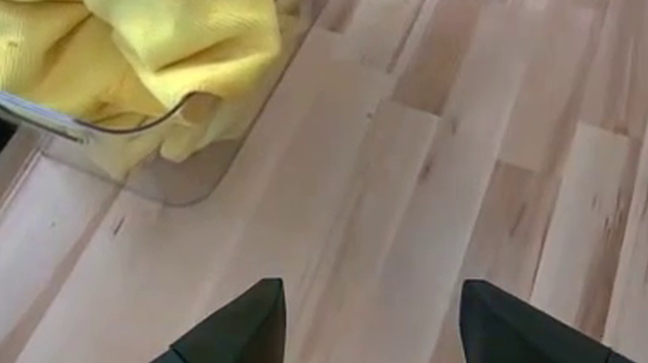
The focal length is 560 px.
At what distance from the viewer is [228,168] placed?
37.9cm

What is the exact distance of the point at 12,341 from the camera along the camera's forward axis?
0.329m

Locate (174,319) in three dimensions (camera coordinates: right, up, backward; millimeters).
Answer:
(-91, -84, -332)

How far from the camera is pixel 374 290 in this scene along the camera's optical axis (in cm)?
33.5

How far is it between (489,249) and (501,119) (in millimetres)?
99

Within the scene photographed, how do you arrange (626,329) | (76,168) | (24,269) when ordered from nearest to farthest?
(626,329)
(24,269)
(76,168)

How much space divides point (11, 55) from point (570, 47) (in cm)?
37.4

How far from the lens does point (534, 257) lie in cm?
34.0

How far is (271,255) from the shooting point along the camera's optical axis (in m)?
0.349

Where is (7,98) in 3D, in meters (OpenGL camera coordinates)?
(-0.169, 0.044, -0.299)

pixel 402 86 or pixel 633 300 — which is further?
pixel 402 86

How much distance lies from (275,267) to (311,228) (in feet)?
0.113

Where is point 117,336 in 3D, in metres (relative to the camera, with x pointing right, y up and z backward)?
(-0.124, -0.093, -0.328)

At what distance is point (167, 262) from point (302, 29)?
0.205m

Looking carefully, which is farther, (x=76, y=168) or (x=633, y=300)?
(x=76, y=168)

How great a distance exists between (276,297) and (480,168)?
0.983ft

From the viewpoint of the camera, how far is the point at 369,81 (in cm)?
40.8

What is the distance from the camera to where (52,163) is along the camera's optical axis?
38.7cm

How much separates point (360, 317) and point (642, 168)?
0.698ft

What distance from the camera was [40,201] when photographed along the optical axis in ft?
1.224

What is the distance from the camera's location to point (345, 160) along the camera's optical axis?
37.9cm

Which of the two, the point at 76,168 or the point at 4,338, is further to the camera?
the point at 76,168

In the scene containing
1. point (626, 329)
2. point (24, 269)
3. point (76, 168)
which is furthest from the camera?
point (76, 168)
